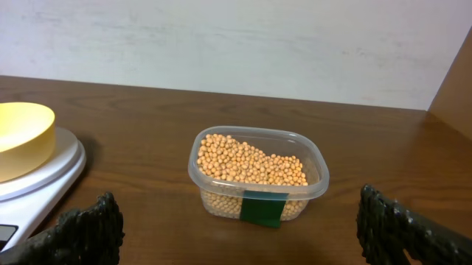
As viewed by the camera, the gripper fingers sit, relative to the white scale @ [32, 192], on the right.
The translation of the white scale @ [32, 192] that puts it where the pale yellow bowl @ [26, 118] is, in camera coordinates, is 4 cm to the left, 9 cm up and 4 cm forward.
